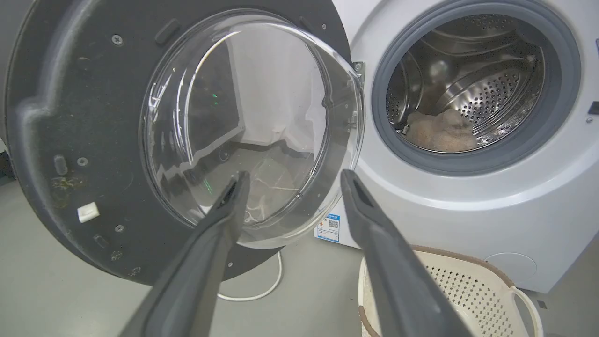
Checking: how far is the spot at pixel (499, 216) from my camera right now, in cm? Reply in plain English.
It's roughly 48.1 cm from the lens.
Length of the straight line joining the spot at pixel (445, 172) and the spot at pixel (469, 104), in cm? Reply in plain English.
Straight line: 37.3 cm.
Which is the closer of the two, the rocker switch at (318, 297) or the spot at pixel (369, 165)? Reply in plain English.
I can't spot any rocker switch.
